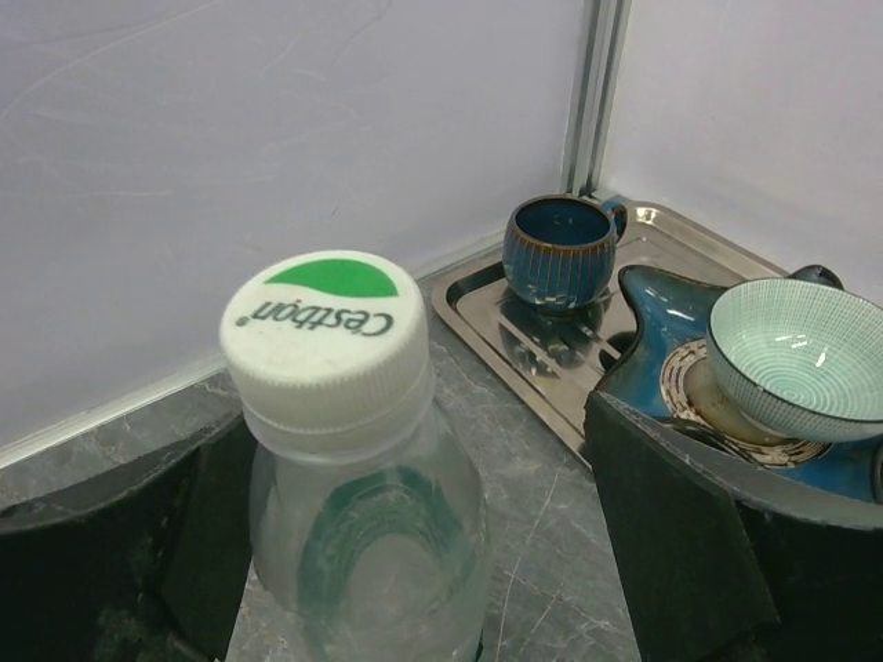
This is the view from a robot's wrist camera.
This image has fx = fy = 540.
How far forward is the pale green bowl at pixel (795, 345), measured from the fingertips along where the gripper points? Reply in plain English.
The remaining forward travel before the fingers are even with the pale green bowl is 119 millimetres.
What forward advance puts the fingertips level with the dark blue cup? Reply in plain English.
Moving straight along its axis, the tool tip reaches the level of the dark blue cup after 206 millimetres.
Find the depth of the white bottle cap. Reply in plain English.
From where the picture was taken, the white bottle cap is about 78 millimetres away.
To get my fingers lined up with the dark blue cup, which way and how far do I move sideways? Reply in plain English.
The horizontal offset in the image from the tool tip to the dark blue cup is 89 millimetres right.
